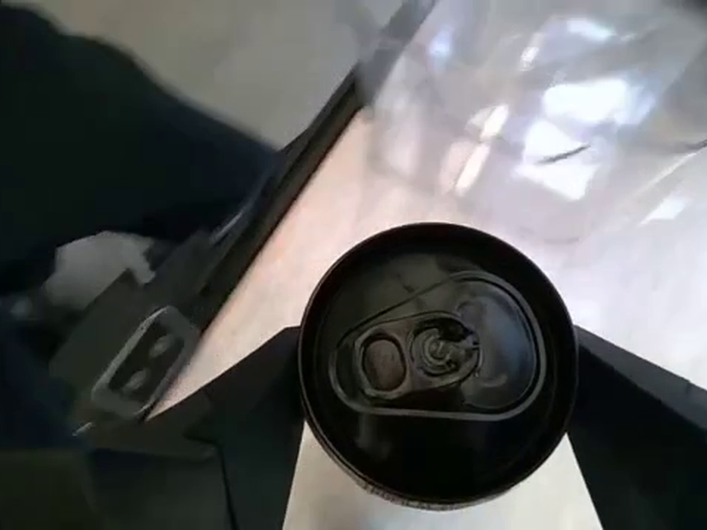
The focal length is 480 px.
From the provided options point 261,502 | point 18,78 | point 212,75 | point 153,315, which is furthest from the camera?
point 212,75

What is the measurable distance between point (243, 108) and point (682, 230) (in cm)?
122.9

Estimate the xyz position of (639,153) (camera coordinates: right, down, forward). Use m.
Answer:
(0.192, -0.075, 0.306)

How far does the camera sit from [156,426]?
6.5cm

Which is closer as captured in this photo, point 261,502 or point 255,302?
point 261,502

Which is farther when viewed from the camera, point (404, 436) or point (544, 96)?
point (544, 96)

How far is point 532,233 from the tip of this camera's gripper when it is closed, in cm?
19.9

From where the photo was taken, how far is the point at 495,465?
0.084 meters

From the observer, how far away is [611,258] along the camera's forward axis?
27.4 cm

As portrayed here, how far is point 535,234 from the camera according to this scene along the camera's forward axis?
0.924 feet

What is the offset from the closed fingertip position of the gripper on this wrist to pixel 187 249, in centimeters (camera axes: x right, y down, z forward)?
(-10.1, -2.6, 13.8)

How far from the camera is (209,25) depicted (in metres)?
1.474

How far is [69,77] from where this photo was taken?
42.5 centimetres

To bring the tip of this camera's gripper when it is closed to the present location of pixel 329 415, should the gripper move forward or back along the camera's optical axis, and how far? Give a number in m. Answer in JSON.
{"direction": "back", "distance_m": 0.018}

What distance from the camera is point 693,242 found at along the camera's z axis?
0.912 feet

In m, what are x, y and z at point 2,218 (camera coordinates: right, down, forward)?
(-0.280, -0.037, 0.400)

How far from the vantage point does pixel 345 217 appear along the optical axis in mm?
289

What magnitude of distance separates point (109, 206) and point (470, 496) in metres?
0.442

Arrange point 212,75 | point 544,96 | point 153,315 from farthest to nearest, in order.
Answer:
point 212,75 → point 544,96 → point 153,315

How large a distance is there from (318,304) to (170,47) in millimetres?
1579

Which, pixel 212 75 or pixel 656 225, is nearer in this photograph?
pixel 656 225

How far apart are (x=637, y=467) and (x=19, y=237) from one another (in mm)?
468

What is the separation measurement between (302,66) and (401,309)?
56.24 inches

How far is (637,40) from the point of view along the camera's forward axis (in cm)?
35.0

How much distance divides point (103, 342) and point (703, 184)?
0.354 metres

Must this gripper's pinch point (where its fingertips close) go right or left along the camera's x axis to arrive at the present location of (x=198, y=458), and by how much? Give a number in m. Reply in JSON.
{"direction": "left", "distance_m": 0.037}

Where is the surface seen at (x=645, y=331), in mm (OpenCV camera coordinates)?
(164, 38, 256)
